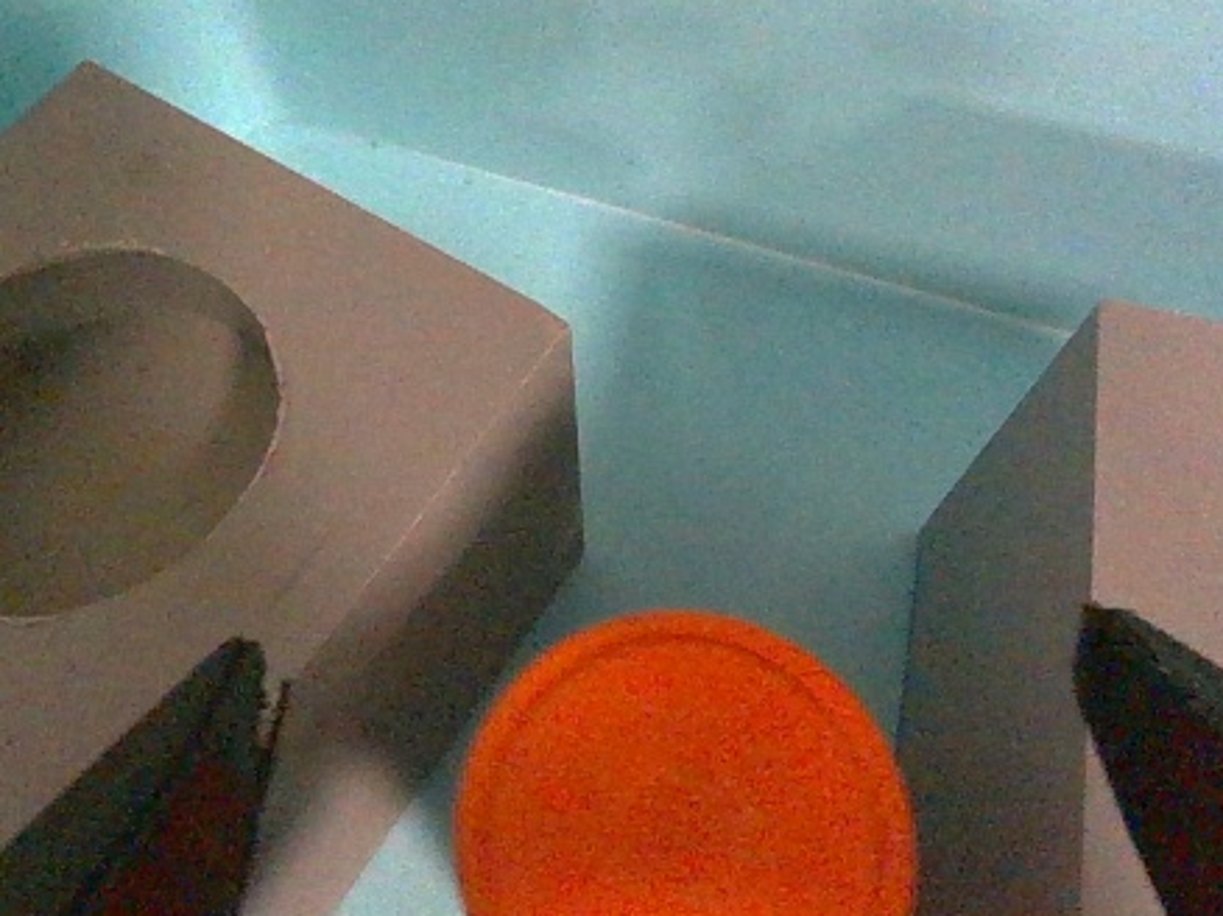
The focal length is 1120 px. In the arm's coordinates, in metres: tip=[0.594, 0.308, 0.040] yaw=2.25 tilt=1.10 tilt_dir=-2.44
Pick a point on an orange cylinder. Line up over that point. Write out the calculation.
Orange cylinder: pixel (685, 828)
Where the gripper would land: (612, 736)
Gap right in the picture ≈ 0.007 m
Gap up in the picture ≈ -0.009 m
Picture right, in the arm's axes = (cos(yaw), sin(yaw)) = (cos(2.25), sin(2.25)) = (-0.628, 0.778)
Picture up, in the arm's axes = (-sin(yaw), cos(yaw)) = (-0.778, -0.628)
Move = gap right × picture right + gap up × picture up = 0.007 × (-0.628, 0.778) + (-0.009) × (-0.778, -0.628) = (0.003, 0.011) m
Goal = tip + move = (0.594, 0.308) + (0.003, 0.011) = (0.597, 0.319) m
Distance to move = √(0.003² + 0.011²) = 0.011 m
Lined up to begin with (within 0.02 m)? 0.011 < 0.02, so yes
